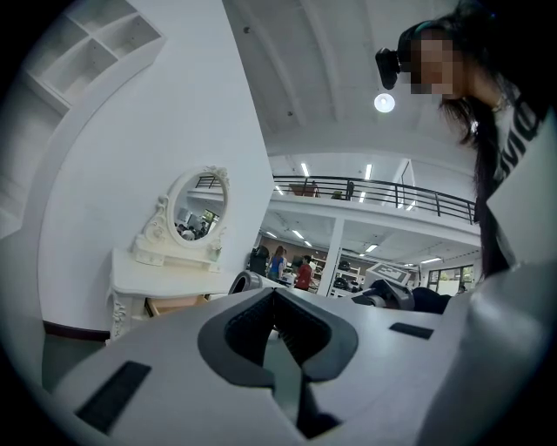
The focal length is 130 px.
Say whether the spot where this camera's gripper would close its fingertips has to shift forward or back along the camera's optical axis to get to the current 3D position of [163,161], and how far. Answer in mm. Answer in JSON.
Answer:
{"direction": "forward", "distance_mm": 521}

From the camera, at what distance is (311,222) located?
12.912ft

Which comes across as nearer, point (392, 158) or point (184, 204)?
point (184, 204)

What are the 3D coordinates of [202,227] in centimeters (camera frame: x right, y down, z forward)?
(-61.1, 4.1, 100.2)

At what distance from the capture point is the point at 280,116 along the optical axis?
3.862m

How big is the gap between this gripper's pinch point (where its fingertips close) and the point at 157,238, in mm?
931

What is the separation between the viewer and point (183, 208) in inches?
32.74

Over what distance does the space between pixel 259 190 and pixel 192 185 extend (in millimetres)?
820

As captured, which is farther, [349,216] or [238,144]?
[349,216]

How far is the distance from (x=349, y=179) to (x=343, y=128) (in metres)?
1.924

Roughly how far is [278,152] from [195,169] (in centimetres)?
484.5

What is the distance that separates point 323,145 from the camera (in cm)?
418.2

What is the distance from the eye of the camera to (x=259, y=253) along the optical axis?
5.375 ft

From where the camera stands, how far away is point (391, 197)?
2.833 meters

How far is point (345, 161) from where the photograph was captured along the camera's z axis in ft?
14.369

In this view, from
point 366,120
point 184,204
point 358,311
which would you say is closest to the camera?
point 358,311

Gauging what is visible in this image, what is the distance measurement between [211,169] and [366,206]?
3.190m

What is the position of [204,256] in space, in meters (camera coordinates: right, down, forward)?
(-0.602, 0.281, 0.998)

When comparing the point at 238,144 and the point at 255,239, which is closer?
the point at 238,144

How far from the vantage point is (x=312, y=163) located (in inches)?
198.26

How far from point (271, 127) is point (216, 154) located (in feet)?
14.872

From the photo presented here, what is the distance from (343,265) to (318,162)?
4.024m

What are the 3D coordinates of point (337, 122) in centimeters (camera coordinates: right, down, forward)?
(199.9, -331.0, 347.9)

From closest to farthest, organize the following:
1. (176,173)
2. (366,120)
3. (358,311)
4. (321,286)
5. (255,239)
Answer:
(358,311) → (176,173) → (255,239) → (321,286) → (366,120)

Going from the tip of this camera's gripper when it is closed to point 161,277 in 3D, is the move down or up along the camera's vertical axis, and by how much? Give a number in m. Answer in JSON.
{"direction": "down", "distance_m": 0.226}

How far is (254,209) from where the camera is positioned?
153.2cm

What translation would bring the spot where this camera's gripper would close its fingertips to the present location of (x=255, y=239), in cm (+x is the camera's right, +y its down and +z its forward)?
(-28.0, 16.8, 156.7)
